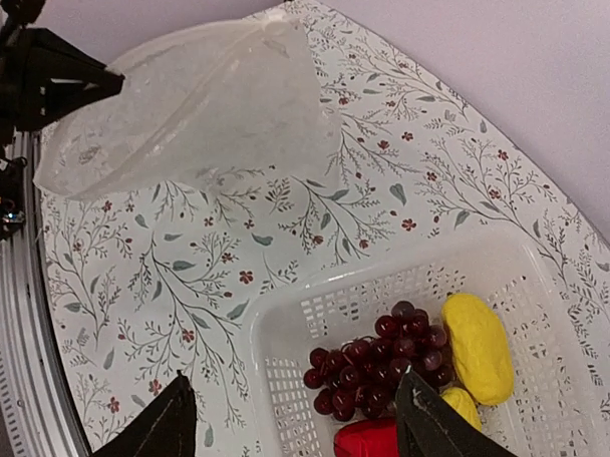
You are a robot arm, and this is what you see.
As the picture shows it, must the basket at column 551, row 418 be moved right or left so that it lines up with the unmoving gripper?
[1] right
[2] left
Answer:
[2]
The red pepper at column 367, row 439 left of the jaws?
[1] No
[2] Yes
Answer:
[1]
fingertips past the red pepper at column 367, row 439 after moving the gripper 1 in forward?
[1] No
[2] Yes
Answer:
[1]
